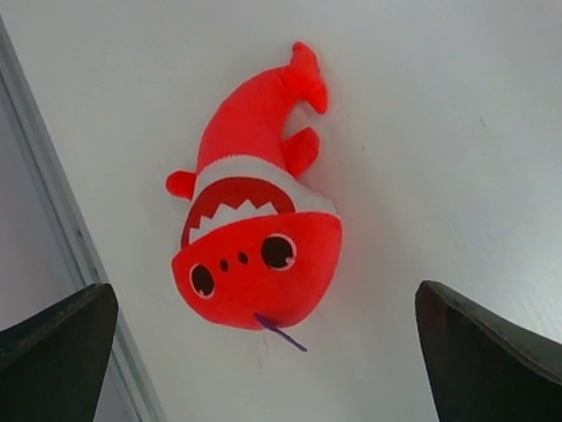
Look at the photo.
Q: Which lies at a shorter distance from the camera: the spot at <557, 154> or the spot at <188, 398>?
A: spot at <557, 154>
Q: In terms of depth, which comes first from the camera: the spot at <73, 290> or the spot at <264, 58>?
A: spot at <264, 58>
Q: Please identify which of the spot at <159, 305> and the spot at <314, 267> is nearest the camera.
A: spot at <314, 267>
Q: I need to know if the spot at <388, 142> is closer than 60 centimetres to the camera. Yes or no?
A: yes
